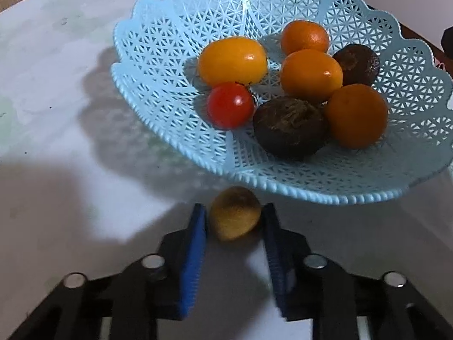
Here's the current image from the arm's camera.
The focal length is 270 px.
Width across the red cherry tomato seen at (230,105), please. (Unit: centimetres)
2.8
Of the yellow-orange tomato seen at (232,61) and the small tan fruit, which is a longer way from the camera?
yellow-orange tomato
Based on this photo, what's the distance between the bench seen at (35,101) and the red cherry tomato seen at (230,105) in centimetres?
16.4
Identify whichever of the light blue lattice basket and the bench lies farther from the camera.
bench
